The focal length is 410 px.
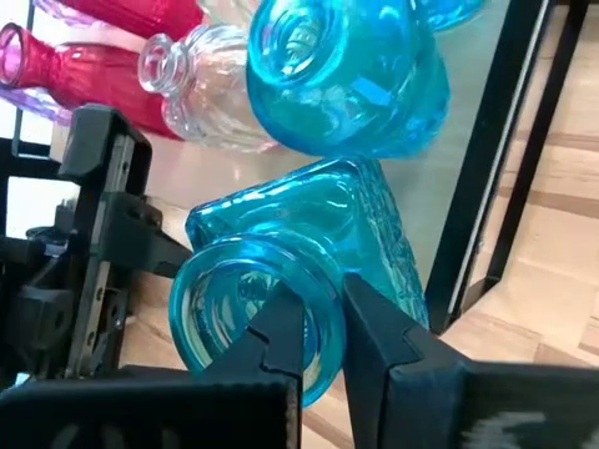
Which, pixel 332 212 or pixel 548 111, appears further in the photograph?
pixel 548 111

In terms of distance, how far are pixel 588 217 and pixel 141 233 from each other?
0.958 feet

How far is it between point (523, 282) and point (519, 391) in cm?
30.9

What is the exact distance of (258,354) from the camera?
0.064m

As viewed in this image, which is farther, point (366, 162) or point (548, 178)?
point (548, 178)

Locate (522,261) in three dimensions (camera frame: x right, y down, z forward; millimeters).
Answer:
(166, 27, 309)

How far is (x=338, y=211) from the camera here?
0.116m

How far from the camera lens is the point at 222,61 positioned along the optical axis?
20.3cm

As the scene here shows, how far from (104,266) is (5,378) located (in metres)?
0.055

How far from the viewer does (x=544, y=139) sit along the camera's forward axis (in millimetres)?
300

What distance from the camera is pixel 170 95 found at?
20.2 cm

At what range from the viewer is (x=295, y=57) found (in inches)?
5.46

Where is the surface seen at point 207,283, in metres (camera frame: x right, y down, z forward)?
(-0.024, 0.015, 0.105)

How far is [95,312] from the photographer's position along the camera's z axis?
0.176 meters

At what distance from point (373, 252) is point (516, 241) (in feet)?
0.788

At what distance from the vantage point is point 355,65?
0.453ft

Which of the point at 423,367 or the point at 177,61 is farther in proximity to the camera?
the point at 177,61

